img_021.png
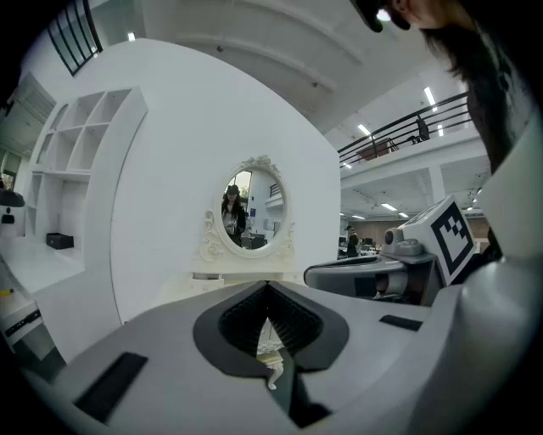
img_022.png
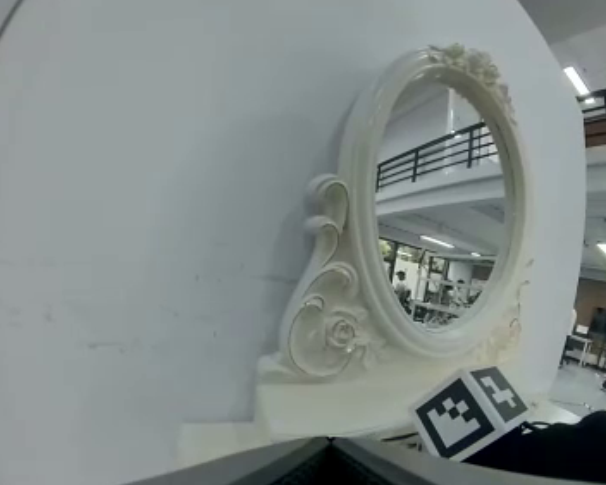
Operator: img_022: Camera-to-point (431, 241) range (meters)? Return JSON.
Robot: {"answer_m": 0.502}
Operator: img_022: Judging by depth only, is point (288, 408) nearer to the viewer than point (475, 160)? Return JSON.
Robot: {"answer": true}
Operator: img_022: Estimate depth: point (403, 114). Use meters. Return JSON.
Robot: {"answer_m": 0.475}
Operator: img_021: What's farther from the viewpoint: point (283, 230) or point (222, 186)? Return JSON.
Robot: {"answer": "point (283, 230)"}
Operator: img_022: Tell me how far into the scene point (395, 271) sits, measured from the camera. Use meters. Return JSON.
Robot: {"answer_m": 0.460}
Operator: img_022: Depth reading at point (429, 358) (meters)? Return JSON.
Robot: {"answer_m": 0.441}
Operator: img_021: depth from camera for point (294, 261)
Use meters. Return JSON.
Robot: {"answer_m": 0.948}
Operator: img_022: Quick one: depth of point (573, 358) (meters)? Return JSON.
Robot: {"answer_m": 3.720}
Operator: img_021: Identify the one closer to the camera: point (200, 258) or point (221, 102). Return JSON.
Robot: {"answer": "point (200, 258)"}
